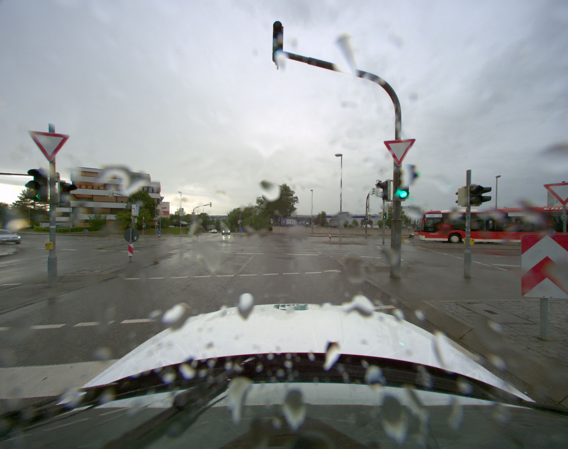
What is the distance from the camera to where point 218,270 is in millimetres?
7500

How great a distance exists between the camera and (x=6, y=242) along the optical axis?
2072cm

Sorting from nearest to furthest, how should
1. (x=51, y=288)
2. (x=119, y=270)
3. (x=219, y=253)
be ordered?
(x=51, y=288)
(x=119, y=270)
(x=219, y=253)

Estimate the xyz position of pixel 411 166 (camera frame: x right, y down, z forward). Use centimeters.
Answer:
(351, -159, 602)

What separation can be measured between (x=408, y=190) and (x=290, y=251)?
7716 millimetres

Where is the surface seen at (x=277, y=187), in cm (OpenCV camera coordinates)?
(-235, -810, 4902)

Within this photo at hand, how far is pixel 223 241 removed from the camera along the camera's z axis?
72.9ft

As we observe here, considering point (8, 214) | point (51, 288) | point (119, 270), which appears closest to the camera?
point (51, 288)

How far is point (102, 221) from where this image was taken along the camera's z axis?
51.1 meters

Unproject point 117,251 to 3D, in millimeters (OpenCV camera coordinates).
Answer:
(-6785, 1101, 8458)

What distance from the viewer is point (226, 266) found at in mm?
8291

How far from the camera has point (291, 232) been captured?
1705 inches

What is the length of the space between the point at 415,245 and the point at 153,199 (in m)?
61.1

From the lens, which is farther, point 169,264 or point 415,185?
point 169,264

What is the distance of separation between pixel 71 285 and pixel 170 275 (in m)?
2.32

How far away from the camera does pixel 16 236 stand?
2139cm

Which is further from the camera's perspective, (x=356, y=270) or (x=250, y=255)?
(x=250, y=255)

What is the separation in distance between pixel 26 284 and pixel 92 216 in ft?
214

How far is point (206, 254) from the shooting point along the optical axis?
1198cm

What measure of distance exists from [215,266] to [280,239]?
16.9 m

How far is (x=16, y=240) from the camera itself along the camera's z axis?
21257 mm

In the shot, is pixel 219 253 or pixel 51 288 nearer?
pixel 51 288

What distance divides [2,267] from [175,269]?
7884mm
